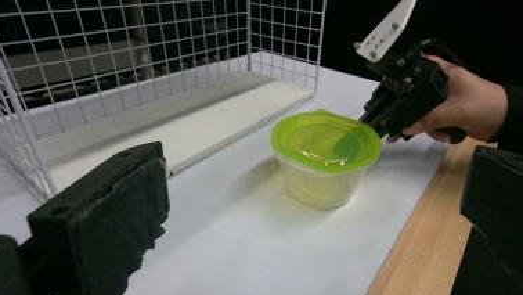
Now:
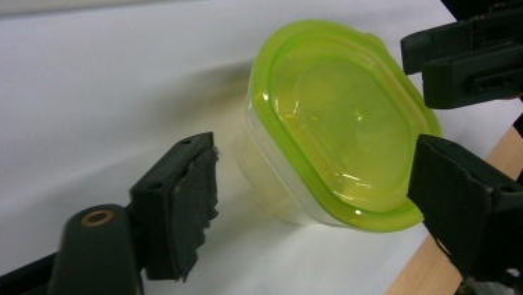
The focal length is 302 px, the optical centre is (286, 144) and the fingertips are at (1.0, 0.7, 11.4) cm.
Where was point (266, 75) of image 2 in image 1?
[277, 138]
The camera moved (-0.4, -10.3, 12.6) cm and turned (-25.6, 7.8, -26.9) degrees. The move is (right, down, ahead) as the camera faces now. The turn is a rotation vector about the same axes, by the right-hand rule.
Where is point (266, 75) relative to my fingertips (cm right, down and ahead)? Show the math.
Match in image 1: (277, 138)
Lens distortion: small
Corrected for the turn = (277, 138) rotated by (25.6, -7.8, 26.9) degrees = (271, -18)
Shift in y = -18 − 75 = -93 px
Pixels from centre = -18 − 144 = -162 px
Depth = (focal length × move down − pixels from centre × move ahead) ÷ shift = (302 × (-10.3) − (-162) × 12.6) ÷ (-93) = (-3110.6 − (-2041.2)) ÷ (-93) = -1069.4 ÷ (-93) = 11.5 cm
Right of the camera = (x − centre x) × depth ÷ focal length = (266 − 286) × 11.5 ÷ 302 = -0.8 cm
Down from the camera = (y − centre y) × depth ÷ focal length = (75 − 144) × 11.5 ÷ 302 = -2.6 cm
Offset = (right, down, depth) − fingertips = (-0.8, -2.6, 11.5) − (1.0, 0.7, 11.4) = (-1.8, -3.3, 0.1) cm
Between the fingers? no
